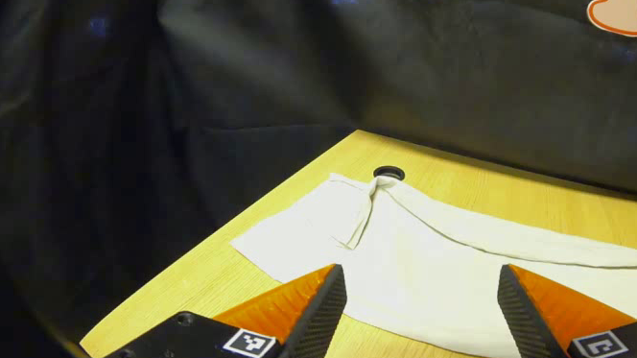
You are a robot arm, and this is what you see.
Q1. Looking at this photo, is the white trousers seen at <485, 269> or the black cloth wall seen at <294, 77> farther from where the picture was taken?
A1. black cloth wall

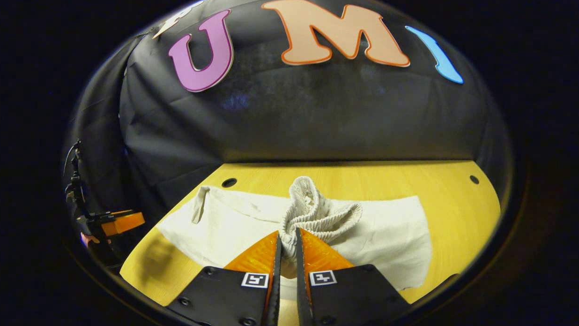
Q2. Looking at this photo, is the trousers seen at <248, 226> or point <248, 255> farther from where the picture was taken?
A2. trousers seen at <248, 226>

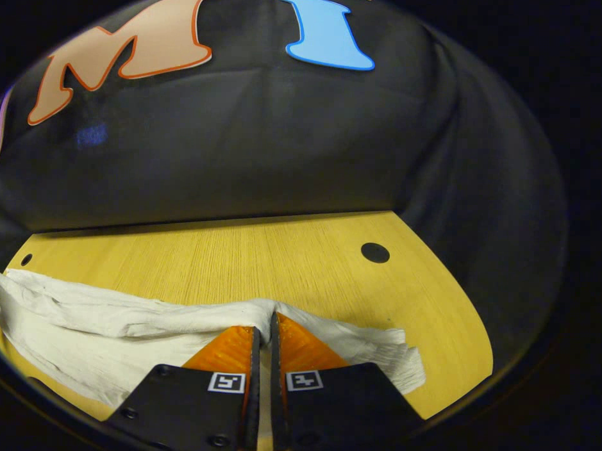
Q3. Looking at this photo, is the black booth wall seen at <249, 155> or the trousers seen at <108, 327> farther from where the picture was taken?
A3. black booth wall

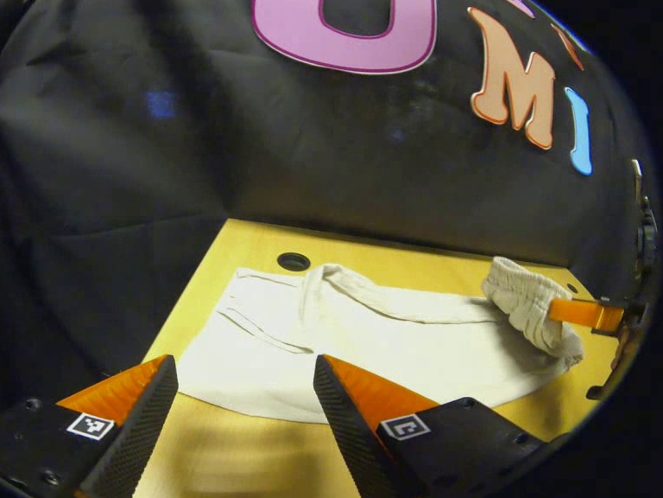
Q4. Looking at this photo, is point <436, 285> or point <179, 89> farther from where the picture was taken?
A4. point <436, 285>

